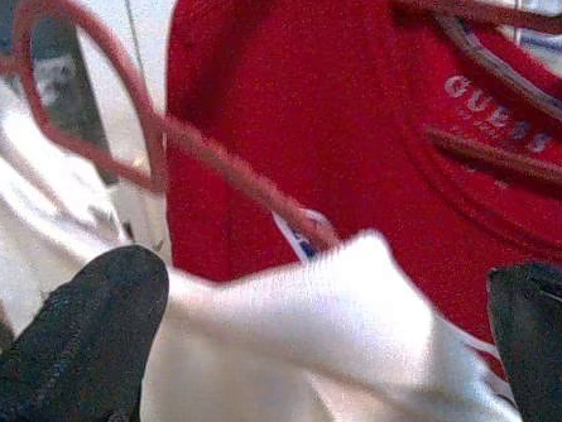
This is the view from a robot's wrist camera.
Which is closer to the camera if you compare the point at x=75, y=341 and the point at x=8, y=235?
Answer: the point at x=75, y=341
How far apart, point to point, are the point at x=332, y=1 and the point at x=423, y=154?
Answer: about 3 in
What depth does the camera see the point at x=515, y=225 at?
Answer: about 10 in
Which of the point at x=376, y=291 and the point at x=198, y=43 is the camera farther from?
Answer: the point at x=198, y=43
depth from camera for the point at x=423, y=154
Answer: about 10 in
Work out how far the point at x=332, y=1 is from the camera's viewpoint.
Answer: about 9 in
